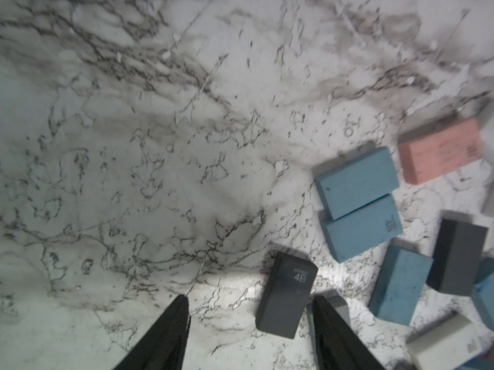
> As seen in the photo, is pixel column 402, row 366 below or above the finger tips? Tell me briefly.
Pixel column 402, row 366 appears below the finger tips in the photo.
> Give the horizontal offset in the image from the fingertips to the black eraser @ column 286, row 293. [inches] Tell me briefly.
0.9 in right or so.
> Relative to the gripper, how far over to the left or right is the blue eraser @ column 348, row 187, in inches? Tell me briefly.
Estimate: 2.3 in right.
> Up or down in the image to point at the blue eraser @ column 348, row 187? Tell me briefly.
Up from the camera's view.
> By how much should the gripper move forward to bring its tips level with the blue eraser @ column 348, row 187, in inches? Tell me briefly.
Looks like 1.7 in.
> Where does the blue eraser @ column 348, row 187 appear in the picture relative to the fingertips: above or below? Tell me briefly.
In the picture, the blue eraser @ column 348, row 187 is above the fingertips.
